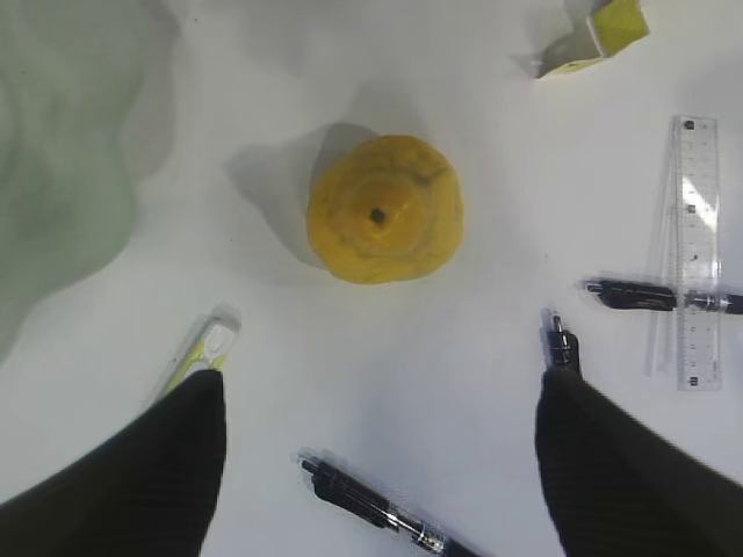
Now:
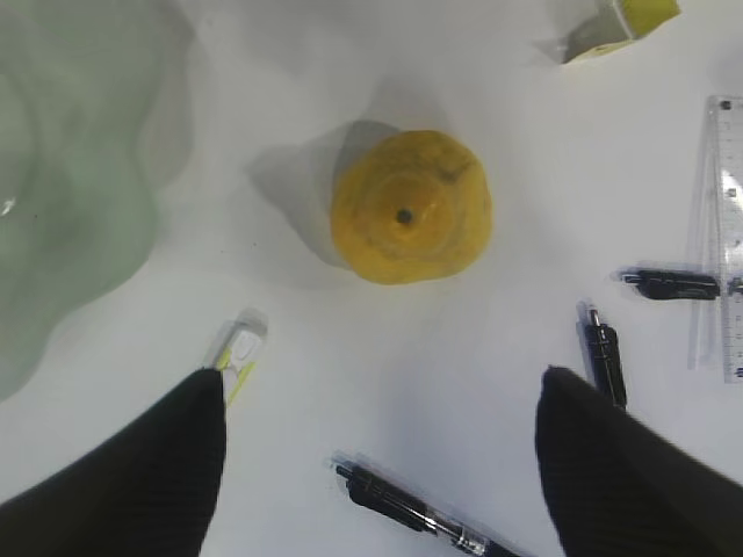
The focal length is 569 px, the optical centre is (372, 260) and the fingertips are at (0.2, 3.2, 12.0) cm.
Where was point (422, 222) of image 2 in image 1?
[395, 223]
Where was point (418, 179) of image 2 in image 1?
[393, 181]
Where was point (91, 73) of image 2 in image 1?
[78, 67]
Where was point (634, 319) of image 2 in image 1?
[595, 327]
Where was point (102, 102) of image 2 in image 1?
[88, 95]
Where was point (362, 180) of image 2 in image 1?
[339, 180]
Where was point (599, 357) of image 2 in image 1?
[560, 362]
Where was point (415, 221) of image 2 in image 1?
[388, 221]
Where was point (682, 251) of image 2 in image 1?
[642, 263]
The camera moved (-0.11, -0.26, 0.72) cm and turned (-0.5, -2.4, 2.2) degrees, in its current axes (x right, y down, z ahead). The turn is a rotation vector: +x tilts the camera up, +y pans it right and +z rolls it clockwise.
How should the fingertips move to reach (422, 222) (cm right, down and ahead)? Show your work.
Same point in image 1: (395, 223)
Lens distortion: small
Corrected for the turn = (395, 223) rotated by (0.5, 2.4, -2.2) degrees = (417, 217)
Shift in x = 417 - 422 = -5 px, too small to triangulate
Depth by eye ≈ 20.4 cm
Right of the camera = (x - centre x) * depth / focal length = (422 - 372) * 20.4 / 569 = 1.8 cm
Down from the camera = (y - centre y) * depth / focal length = (222 - 260) * 20.4 / 569 = -1.4 cm
From the fingertips = (right, down, depth) - fingertips = (1.8, -1.4, 20.4) - (0.2, 3.2, 12.0) = (1.6, -4.6, 8.4) cm
Between the fingers? no
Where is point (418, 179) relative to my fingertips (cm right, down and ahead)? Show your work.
Same point in image 1: (393, 181)
Lens distortion: small
Corrected for the turn = (393, 181) rotated by (0.5, 2.4, -2.2) degrees = (414, 175)
Shift in x = 414 - 418 = -4 px, too small to triangulate
Depth by eye ≈ 21.1 cm
Right of the camera = (x - centre x) * depth / focal length = (418 - 372) * 21.1 / 569 = 1.7 cm
Down from the camera = (y - centre y) * depth / focal length = (179 - 260) * 21.1 / 569 = -3.0 cm
From the fingertips = (right, down, depth) - fingertips = (1.7, -3.0, 21.1) - (0.2, 3.2, 12.0) = (1.5, -6.2, 9.1) cm
Between the fingers? no
